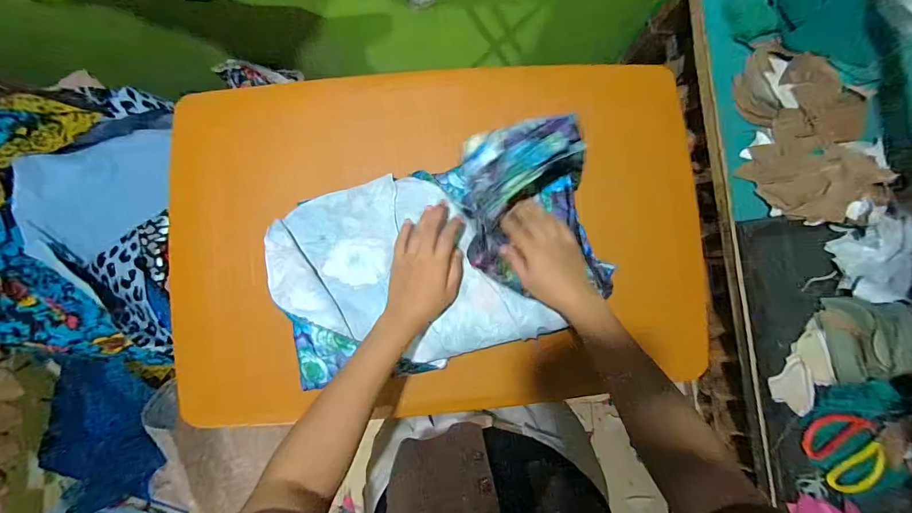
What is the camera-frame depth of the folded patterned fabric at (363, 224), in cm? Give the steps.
Edge pixels: (267, 279), (581, 180)
Actual size parallel to the image plane ~ 40.0 cm
Apparent size = sqrt((581 - 267)**2 + (279 - 180)**2) = 329 px
Focal length ~ 380 px
Depth = focal length * actual size / apparent size = 380 * 40.0 / 329 = 46.2 cm
